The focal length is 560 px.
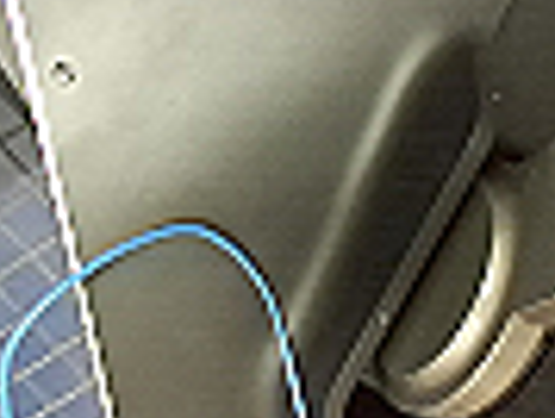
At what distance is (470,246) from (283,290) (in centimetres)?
9.9

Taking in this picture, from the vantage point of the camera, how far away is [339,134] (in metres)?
0.285

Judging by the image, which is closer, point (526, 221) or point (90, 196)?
point (526, 221)

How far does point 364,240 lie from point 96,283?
0.433 ft

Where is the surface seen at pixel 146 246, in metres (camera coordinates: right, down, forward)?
(-0.063, 0.018, 0.276)

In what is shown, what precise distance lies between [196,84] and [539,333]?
0.187 meters

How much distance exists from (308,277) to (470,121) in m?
0.111

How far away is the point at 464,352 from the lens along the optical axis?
0.218m

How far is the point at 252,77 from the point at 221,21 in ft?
0.094

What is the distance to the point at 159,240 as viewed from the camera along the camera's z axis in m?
0.277

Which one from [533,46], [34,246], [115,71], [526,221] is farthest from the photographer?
[34,246]

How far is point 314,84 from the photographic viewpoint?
28.0 centimetres

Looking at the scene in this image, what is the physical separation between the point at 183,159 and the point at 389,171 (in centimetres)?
10.1

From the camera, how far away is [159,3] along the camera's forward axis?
26.4cm

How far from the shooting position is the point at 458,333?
22.1 cm

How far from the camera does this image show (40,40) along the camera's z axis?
257 millimetres

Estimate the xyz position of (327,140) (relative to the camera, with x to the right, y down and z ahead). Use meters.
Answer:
(0.026, -0.035, 0.284)

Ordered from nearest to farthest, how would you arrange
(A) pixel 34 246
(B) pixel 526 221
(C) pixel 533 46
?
(B) pixel 526 221 → (C) pixel 533 46 → (A) pixel 34 246

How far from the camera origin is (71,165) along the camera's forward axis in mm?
266

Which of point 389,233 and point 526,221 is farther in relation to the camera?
point 389,233

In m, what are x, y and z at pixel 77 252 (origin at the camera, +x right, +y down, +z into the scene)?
(-0.093, 0.021, 0.271)

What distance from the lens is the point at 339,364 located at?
27.2 cm
